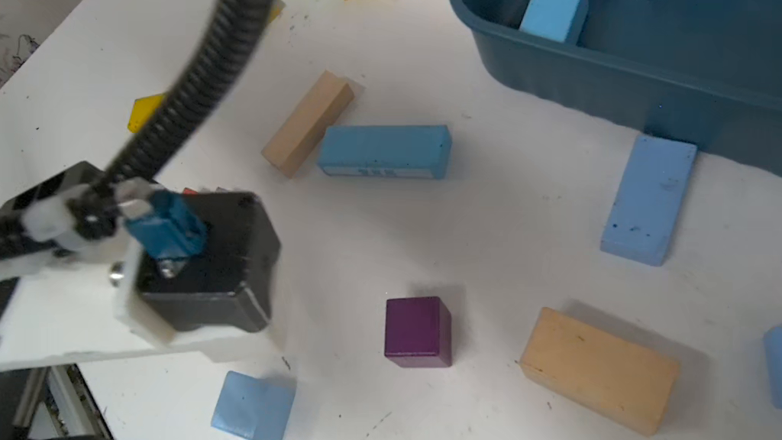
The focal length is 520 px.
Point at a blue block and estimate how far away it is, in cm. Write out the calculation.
Position in the image: (659, 167)
Endpoints: (630, 258), (666, 140)
Span in the image = √((666 − 630)² + (258 − 140)²) = 123 px
True span ≈ 6.3 cm
Distance from the camera = focal length × true span ÷ span in the image = 520 × 6.3 ÷ 123 = 26.6 cm
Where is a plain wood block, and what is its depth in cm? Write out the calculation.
Position in the image: (588, 365)
Endpoints: (584, 405), (614, 335)
Span in the image = √((614 − 584)² + (405 − 335)²) = 76 px
True span ≈ 3.2 cm
Distance from the camera = focal length × true span ÷ span in the image = 520 × 3.2 ÷ 76 = 21.9 cm
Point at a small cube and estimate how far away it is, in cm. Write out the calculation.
Position in the image: (252, 412)
Endpoints: (218, 398), (287, 419)
Span in the image = √((287 − 218)² + (419 − 398)²) = 72 px
True span ≈ 4.0 cm
Distance from the camera = focal length × true span ÷ span in the image = 520 × 4.0 ÷ 72 = 28.9 cm
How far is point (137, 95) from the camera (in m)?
0.473
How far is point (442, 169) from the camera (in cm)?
32.2
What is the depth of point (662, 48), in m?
0.302
